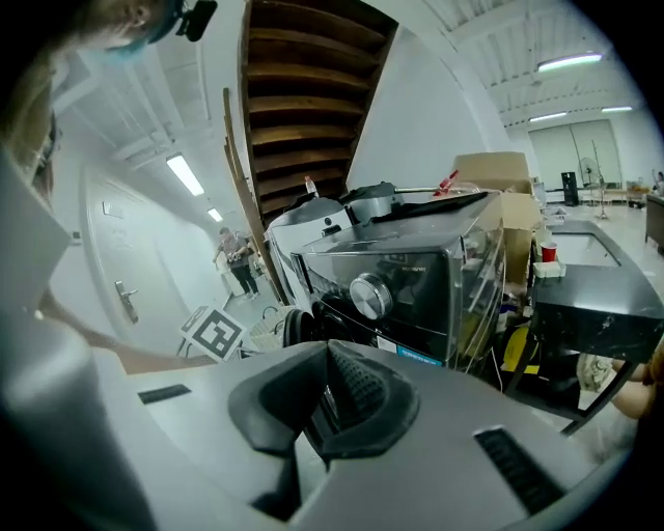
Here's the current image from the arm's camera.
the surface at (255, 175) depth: 50.9 inches
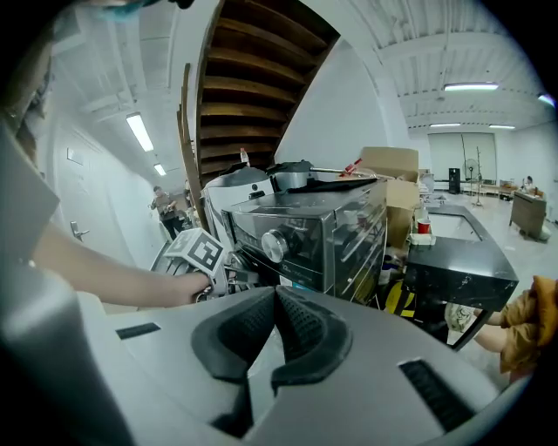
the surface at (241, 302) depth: 2.9 inches
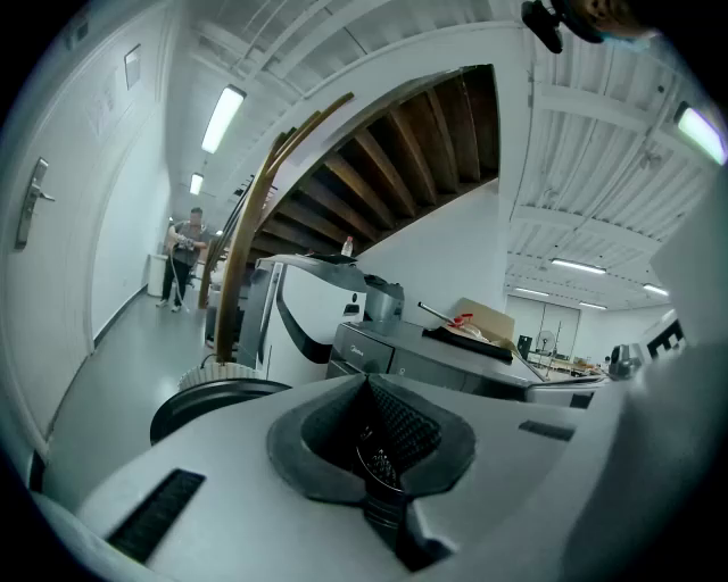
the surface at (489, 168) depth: 53.4 inches
